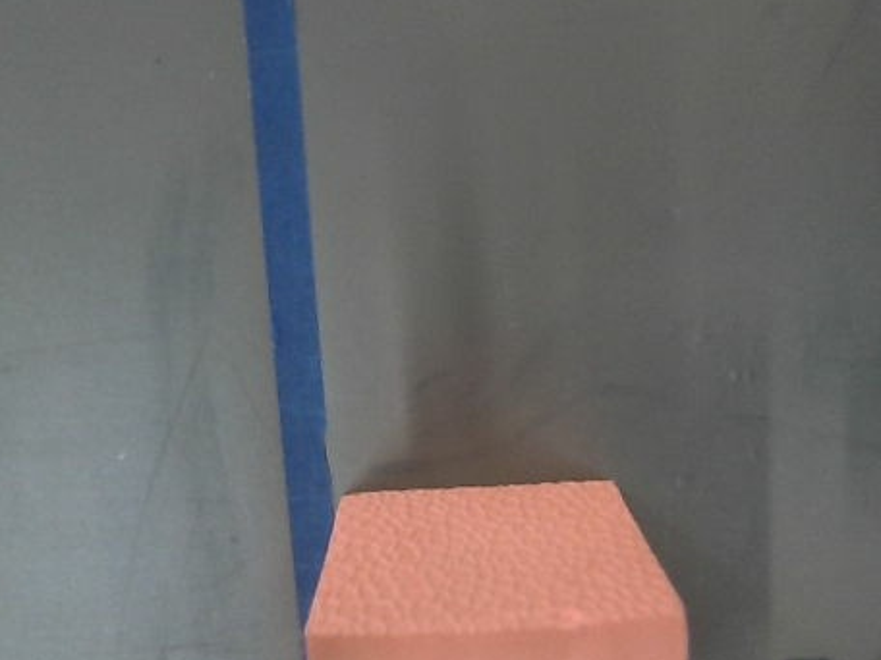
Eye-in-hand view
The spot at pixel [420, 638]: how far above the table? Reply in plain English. Relative to the table, the height of the spot at pixel [420, 638] is 2.1 inches.
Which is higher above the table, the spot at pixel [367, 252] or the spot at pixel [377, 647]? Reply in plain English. Of the spot at pixel [367, 252] and the spot at pixel [377, 647], the spot at pixel [377, 647] is higher.
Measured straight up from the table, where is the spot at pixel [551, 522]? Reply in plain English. Relative to the table, the height of the spot at pixel [551, 522] is 0.8 inches.
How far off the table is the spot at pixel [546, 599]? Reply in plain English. Relative to the table, the height of the spot at pixel [546, 599] is 1.8 inches.
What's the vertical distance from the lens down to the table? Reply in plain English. The lens's height over the table is 6.9 inches.
